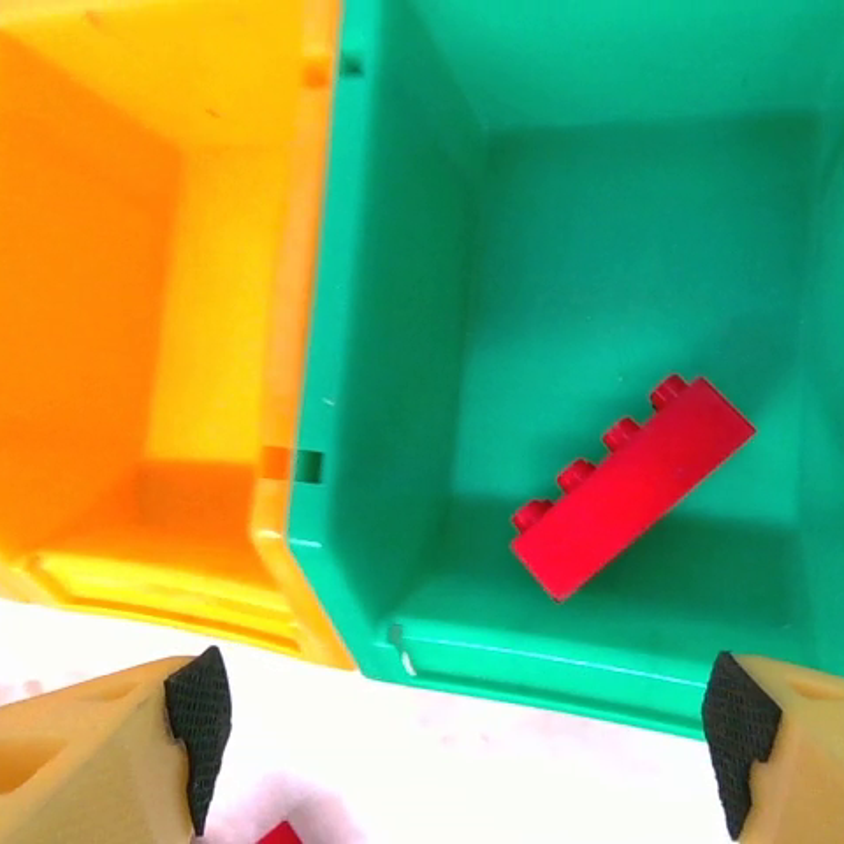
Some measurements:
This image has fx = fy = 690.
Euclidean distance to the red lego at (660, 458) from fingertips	0.093 meters
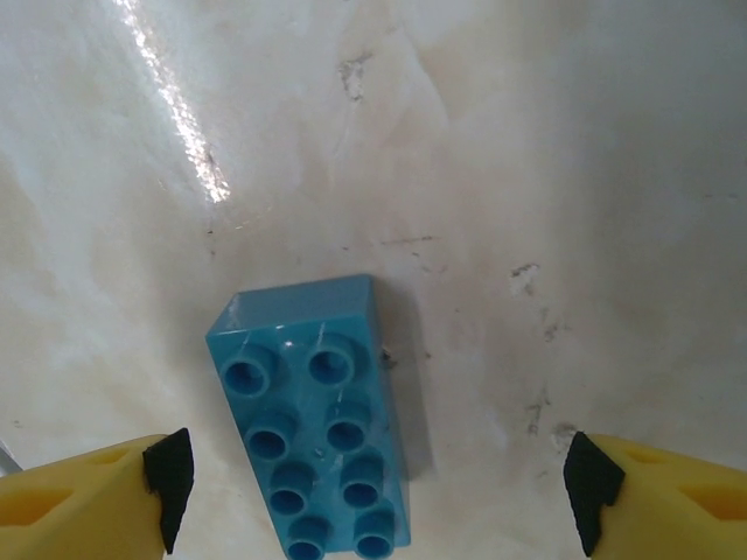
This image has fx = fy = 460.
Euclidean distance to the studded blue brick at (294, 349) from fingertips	0.028 meters
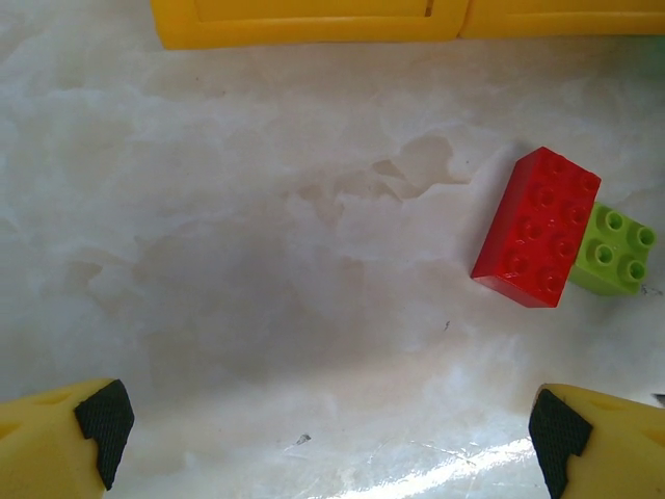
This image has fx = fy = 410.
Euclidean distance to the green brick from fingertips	0.147 meters
